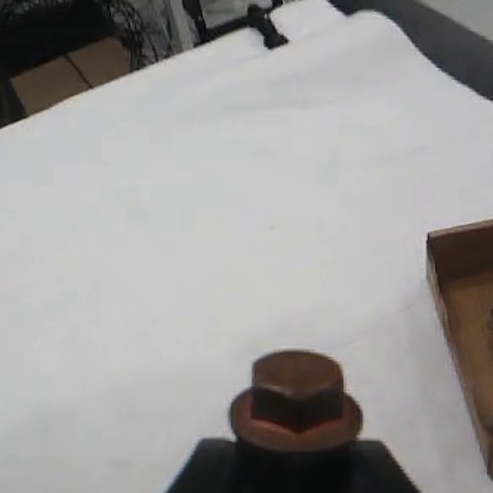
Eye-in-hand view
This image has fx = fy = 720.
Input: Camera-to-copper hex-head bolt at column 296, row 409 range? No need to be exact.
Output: Approx. 11 cm.
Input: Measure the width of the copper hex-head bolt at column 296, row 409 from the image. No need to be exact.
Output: Approx. 2 cm.
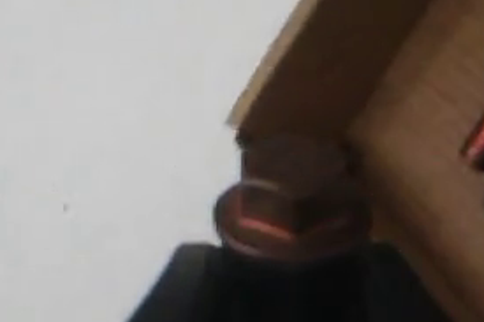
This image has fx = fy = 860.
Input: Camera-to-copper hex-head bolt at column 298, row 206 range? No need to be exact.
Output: Approx. 11 cm.
